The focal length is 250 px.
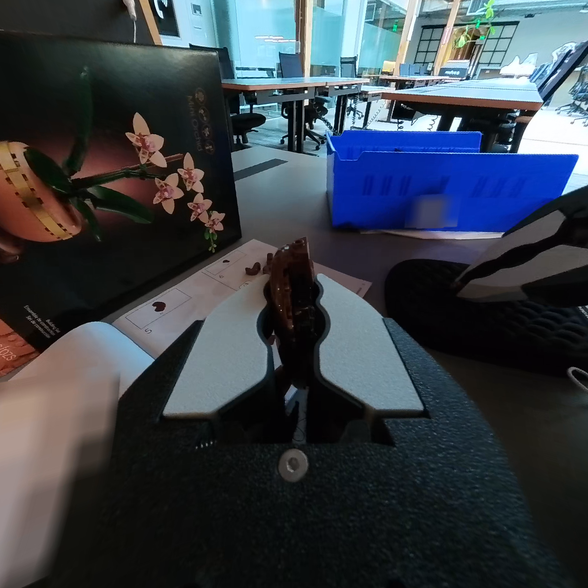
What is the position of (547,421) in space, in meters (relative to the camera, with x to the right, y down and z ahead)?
(0.175, 0.088, 0.170)

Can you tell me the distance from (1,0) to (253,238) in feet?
0.909

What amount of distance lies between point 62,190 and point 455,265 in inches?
14.39

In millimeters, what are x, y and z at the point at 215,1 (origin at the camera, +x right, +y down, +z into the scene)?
(-1286, -4810, 4055)

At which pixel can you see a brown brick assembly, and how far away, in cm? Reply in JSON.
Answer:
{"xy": [291, 270], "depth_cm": 11.1}

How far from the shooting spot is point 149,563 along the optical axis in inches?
1.52

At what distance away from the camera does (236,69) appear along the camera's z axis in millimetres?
4499

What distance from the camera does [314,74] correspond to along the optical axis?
4674mm

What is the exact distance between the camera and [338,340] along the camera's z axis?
8.5 cm

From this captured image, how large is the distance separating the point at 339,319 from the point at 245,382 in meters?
0.042

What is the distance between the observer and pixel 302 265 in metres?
0.110

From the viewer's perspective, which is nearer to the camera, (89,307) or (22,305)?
(22,305)

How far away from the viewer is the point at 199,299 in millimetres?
255

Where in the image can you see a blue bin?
(445,184)

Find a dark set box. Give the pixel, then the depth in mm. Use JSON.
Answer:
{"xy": [111, 159], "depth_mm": 189}

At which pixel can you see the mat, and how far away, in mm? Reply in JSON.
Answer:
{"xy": [477, 318], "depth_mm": 219}

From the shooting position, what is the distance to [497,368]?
0.658 ft

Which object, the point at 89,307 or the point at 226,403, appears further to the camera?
the point at 89,307

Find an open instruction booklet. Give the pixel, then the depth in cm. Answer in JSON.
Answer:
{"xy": [197, 292], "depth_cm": 26.3}

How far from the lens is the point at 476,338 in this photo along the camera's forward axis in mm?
203

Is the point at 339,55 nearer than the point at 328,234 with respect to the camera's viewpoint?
No

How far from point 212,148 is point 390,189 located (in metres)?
0.219
